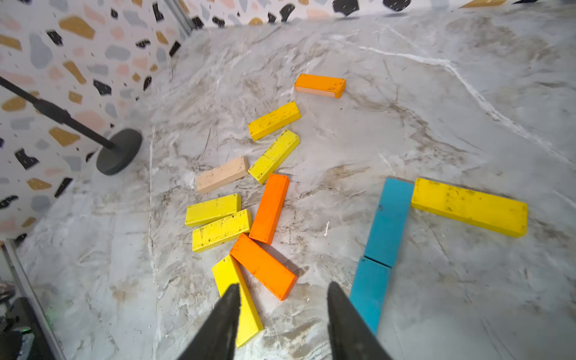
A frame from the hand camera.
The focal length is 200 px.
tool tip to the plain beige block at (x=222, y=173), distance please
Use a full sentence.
The distance from the fingertips to the plain beige block at (x=222, y=173) is 10.2 in.
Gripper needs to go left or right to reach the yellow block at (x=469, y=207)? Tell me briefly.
The yellow block at (x=469, y=207) lies to the gripper's right.
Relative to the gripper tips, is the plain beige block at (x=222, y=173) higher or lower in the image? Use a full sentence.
The plain beige block at (x=222, y=173) is higher in the image.
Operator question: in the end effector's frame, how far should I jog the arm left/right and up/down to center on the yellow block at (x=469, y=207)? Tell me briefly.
It's 7.2 in right and 1.0 in down.
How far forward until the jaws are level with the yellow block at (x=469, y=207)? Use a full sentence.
Counting only the direction the gripper points, the yellow block at (x=469, y=207) is ahead of the jaw tips by 4.1 in.
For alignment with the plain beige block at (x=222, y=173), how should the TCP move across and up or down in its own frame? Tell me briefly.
Shift 4.0 in left and 2.0 in down.
